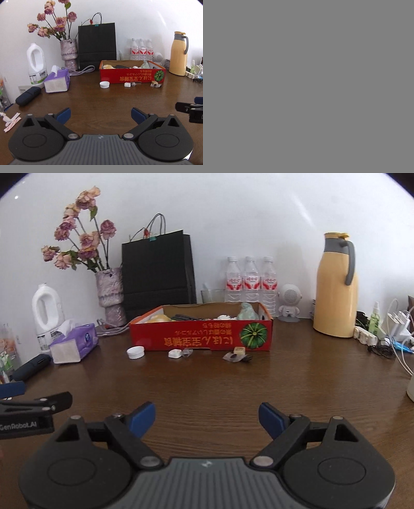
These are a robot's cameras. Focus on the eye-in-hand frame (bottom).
Input: Camera-to-red box at (202, 338) range?
[1] 26.8 cm
[2] 41.9 cm
Output: 2
Input: Tell me the distance between the red box at (202, 338) and the point at (173, 451).
[1] 45.9 cm
[2] 78.1 cm
[3] 27.0 cm
[4] 15.9 cm
Output: 3
Input: I want to know how far the point at (315, 231) is from the camera.
[1] 230.9 cm
[2] 109.8 cm
[3] 52.3 cm
Output: 3
Input: Quick one: depth of the point at (86, 348)?
[1] 19.8 cm
[2] 30.1 cm
[3] 45.7 cm
Output: 3
Input: The point at (159, 431) or the point at (187, 392): which one is farther away from the camera?
[1] the point at (187, 392)
[2] the point at (159, 431)
Output: 1
Input: Find the distance between the point at (365, 362) and the camera.
[1] 68.3 cm
[2] 32.7 cm
Output: 2
